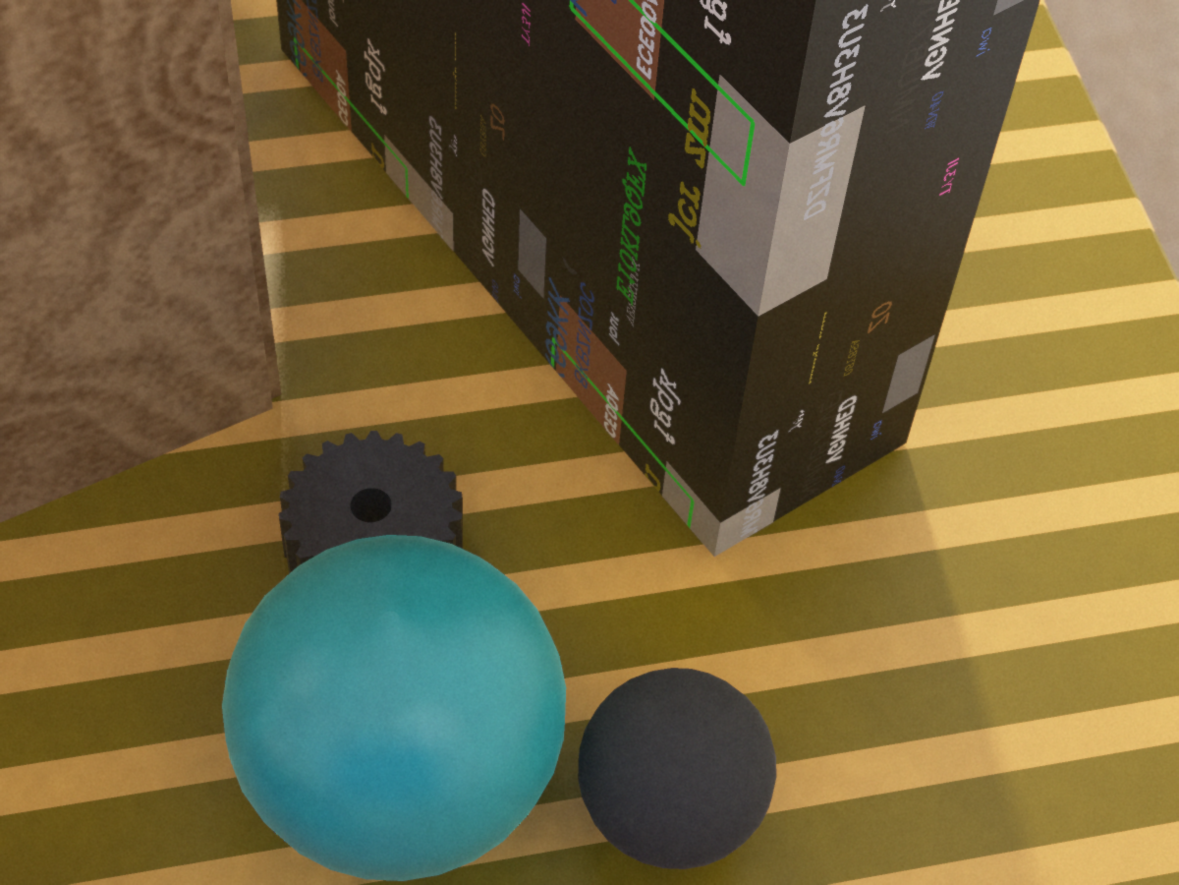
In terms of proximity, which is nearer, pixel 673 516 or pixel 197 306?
pixel 197 306

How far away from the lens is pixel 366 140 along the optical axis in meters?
0.522

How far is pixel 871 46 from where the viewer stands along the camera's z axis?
34.3 centimetres

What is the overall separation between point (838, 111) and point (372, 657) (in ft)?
0.418

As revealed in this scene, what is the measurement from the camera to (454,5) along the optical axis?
1.438 ft

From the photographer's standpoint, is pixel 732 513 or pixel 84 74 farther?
pixel 732 513

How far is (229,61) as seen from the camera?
1.281 feet

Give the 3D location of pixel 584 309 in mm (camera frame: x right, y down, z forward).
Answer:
(-1, -30, 455)

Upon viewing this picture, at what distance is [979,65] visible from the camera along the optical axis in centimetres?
37.0

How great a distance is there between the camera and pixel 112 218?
402 millimetres

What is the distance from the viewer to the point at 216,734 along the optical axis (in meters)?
0.428

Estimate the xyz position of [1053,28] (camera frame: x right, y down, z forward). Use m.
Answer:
(0.130, -0.116, 0.565)

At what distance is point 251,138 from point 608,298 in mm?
135

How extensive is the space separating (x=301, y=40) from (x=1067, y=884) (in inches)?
11.21

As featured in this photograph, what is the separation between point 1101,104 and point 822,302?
27.65 inches

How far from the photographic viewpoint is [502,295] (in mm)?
493

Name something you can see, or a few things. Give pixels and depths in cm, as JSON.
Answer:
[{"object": "ball", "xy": [677, 768], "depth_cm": 38.6}]

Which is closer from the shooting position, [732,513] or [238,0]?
[732,513]
